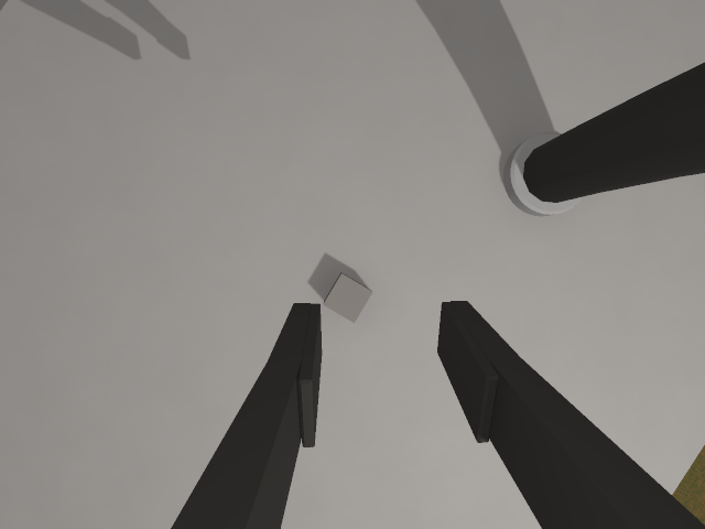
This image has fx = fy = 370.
i need the depth for the spot at pixel (131,148) -> About 15.5 inches
please estimate depth for the cube at (347,298) -> About 14.6 inches
Quick one: depth of the spot at pixel (600,268)? -> About 16.6 inches
How far is the spot at pixel (31,42) away from the spot at pixel (54,294)? -> About 10.5 inches
For the log: distance between the cube at (347,298) and the spot at pixel (662,55)? -> About 18.0 inches
